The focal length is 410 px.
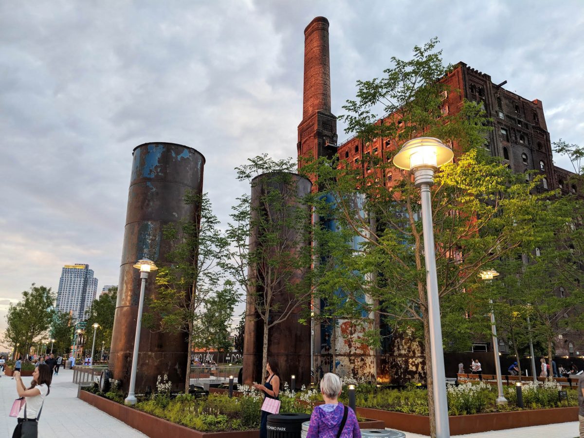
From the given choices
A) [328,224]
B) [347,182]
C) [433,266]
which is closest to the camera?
[433,266]

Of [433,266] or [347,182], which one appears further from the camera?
[347,182]

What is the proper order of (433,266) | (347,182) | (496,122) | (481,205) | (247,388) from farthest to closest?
(496,122) → (247,388) → (347,182) → (481,205) → (433,266)

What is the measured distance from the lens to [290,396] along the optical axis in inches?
556

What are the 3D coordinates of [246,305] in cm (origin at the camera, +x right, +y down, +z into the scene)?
(-256, 494, 2358)

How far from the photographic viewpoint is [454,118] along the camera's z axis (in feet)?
38.3

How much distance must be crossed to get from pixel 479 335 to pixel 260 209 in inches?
1154

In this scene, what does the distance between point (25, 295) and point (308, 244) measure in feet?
130

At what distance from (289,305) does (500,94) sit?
4997cm

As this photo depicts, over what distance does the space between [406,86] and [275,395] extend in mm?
9361

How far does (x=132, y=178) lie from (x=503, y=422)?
19444 mm

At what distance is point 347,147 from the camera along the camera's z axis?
69.8m

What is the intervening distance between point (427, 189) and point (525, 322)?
23.4 metres

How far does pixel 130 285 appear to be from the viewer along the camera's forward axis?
20281 mm

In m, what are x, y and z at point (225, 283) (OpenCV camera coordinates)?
(-2.84, 2.76, 17.72)

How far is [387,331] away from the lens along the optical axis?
28.1 metres

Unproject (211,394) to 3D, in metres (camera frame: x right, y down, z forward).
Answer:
(-3.21, 7.03, 16.61)

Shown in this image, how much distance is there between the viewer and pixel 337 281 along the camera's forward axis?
10953 mm

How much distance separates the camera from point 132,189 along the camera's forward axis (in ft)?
71.5

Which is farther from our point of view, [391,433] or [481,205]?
[481,205]

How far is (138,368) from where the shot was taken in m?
19.0

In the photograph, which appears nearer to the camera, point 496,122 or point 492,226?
point 492,226

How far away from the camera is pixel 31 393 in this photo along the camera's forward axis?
6.39 m
